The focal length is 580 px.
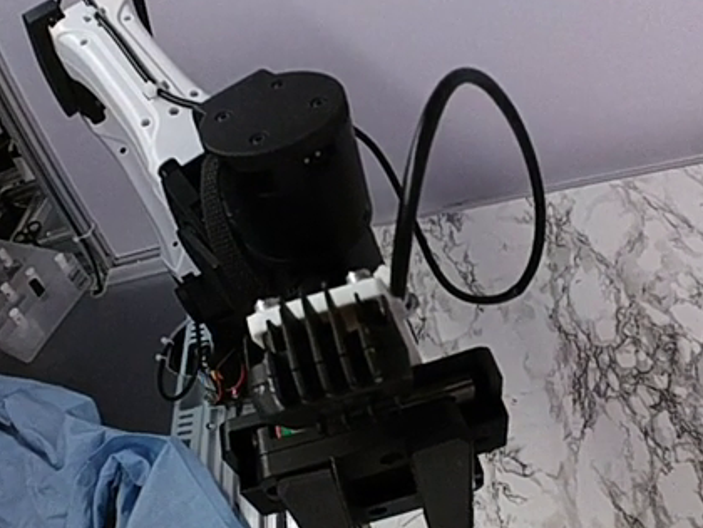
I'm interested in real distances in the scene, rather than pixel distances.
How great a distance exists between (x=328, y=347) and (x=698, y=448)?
1.627ft

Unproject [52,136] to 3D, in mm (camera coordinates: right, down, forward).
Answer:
(-419, -177, 724)

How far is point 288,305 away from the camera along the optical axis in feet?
0.453

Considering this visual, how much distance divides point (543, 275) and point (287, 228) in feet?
1.668

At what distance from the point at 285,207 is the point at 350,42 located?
21.05 inches

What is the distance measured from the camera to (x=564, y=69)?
71.7 centimetres

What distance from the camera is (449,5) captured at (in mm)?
656

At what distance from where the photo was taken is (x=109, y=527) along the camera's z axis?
1.736ft

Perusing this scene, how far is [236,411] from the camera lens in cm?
61.7

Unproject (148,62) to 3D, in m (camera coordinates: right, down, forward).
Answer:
(-0.134, -0.131, 0.348)

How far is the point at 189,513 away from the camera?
47.5cm

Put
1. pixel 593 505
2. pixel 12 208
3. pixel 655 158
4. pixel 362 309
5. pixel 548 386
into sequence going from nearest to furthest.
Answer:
pixel 362 309, pixel 593 505, pixel 548 386, pixel 655 158, pixel 12 208

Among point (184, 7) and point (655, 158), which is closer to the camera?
point (184, 7)

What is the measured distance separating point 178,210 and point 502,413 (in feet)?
0.668

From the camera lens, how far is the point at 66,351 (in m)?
0.750

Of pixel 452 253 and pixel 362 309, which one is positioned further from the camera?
pixel 452 253

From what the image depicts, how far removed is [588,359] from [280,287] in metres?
0.434

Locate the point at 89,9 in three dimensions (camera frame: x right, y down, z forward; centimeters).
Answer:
(-18.7, -17.9, 35.4)

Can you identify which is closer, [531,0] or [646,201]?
[531,0]

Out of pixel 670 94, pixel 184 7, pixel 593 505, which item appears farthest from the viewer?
pixel 670 94

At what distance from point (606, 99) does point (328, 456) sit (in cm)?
74.4

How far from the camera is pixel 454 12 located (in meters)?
0.661

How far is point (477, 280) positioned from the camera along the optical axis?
675 mm
